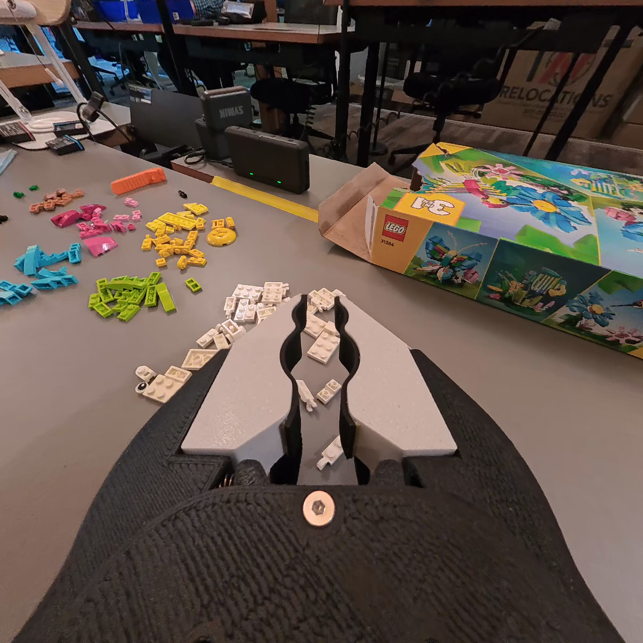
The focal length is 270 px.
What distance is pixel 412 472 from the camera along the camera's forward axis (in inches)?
2.41

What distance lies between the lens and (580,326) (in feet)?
0.669

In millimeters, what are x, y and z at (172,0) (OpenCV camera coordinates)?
(-959, -2062, 1735)

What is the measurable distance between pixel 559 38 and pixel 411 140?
1742 millimetres

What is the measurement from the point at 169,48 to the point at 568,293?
2359 mm

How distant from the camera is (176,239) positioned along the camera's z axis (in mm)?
290

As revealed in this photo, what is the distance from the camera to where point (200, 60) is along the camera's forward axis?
1875mm

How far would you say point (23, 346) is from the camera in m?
0.206

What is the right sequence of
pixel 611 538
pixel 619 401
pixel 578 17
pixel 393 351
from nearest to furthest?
pixel 393 351 → pixel 611 538 → pixel 619 401 → pixel 578 17

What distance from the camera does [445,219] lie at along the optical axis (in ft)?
0.693

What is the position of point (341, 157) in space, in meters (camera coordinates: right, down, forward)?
(0.132, -1.071, 1.759)

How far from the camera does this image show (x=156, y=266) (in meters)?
0.269

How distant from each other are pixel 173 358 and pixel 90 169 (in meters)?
0.423

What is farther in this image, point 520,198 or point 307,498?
point 520,198

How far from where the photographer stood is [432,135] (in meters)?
2.602

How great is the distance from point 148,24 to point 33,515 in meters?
2.773

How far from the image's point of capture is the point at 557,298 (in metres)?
0.200

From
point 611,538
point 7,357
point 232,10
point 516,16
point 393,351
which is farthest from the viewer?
point 232,10

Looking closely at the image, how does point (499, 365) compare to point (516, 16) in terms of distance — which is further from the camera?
point (516, 16)

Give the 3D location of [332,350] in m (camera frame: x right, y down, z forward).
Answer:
(0.008, 0.022, 0.199)

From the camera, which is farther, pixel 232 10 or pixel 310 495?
pixel 232 10

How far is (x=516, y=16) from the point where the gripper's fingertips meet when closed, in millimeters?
1532

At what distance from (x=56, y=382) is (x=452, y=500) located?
248 millimetres

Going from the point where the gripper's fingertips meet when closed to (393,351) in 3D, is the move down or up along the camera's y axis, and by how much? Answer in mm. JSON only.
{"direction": "down", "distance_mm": 24}

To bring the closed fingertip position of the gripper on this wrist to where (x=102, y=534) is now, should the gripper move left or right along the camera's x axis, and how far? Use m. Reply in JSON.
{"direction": "left", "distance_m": 0.040}

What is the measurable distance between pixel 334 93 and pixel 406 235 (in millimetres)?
2435

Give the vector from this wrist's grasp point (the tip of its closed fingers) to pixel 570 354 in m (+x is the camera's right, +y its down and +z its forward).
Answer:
(0.187, 0.038, 0.048)
